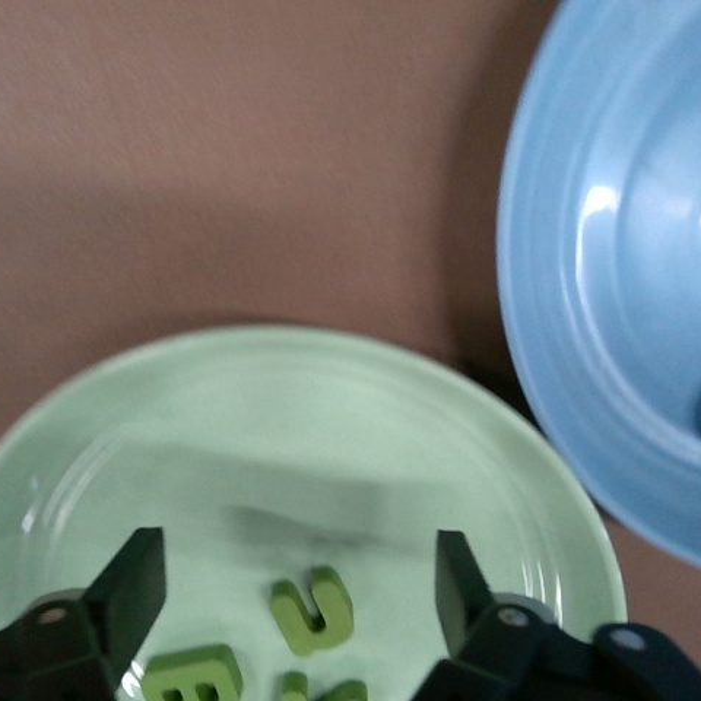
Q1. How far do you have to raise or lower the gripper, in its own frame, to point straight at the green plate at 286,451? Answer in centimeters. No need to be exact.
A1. up: 3

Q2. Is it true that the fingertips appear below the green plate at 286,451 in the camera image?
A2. Yep.

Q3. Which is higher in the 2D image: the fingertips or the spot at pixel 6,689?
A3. The fingertips.

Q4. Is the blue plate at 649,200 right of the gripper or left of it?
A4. right

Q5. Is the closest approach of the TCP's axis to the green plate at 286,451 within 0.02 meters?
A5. Nope.

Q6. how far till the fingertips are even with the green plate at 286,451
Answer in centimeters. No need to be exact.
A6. 1

